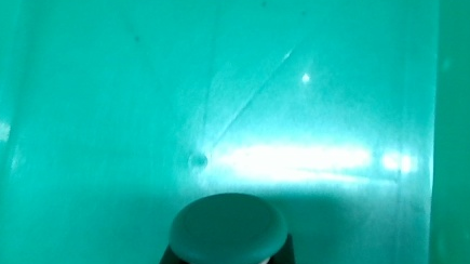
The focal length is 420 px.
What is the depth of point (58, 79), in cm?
21.0
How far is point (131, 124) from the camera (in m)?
0.20
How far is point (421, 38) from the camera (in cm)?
19.9
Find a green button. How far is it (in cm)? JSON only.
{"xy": [224, 233], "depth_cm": 13.2}
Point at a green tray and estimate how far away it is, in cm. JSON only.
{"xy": [178, 24], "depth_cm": 21.1}
